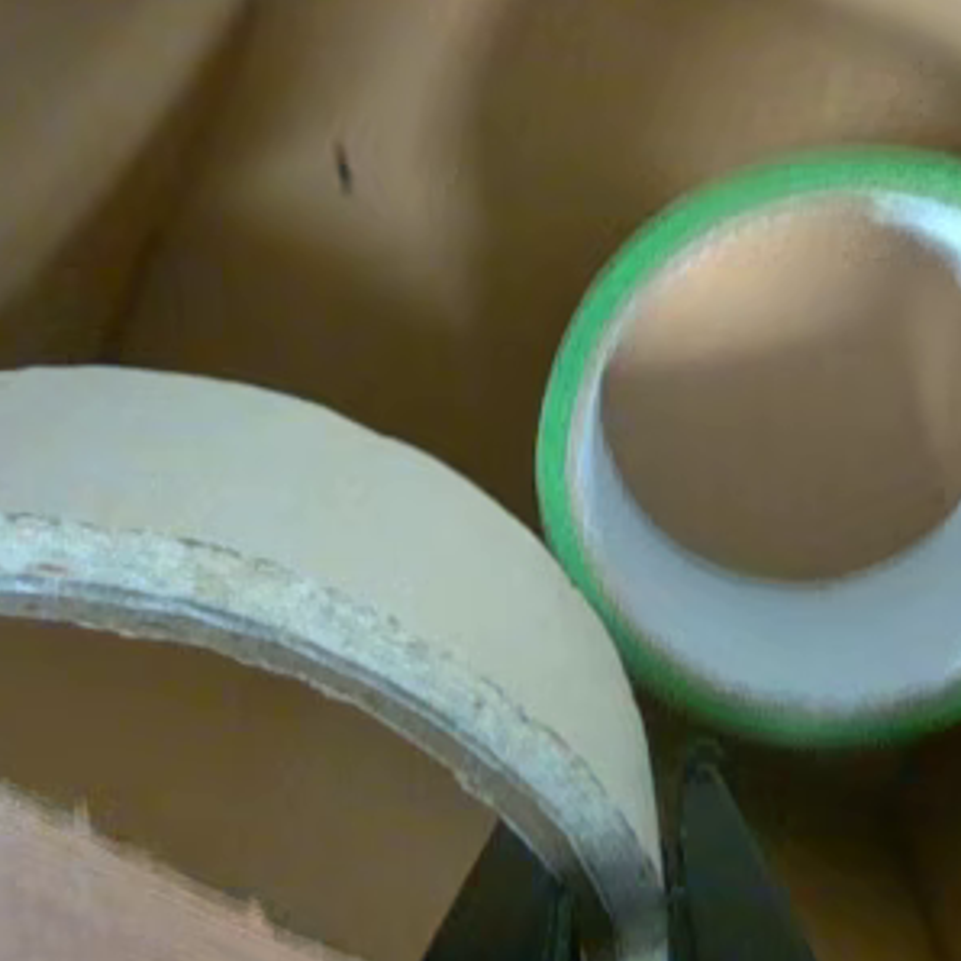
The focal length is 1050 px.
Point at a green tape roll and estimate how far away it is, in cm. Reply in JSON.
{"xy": [852, 659], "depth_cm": 18.2}
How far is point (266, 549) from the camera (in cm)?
6.5
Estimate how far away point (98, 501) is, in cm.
6.5
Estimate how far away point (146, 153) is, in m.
0.185
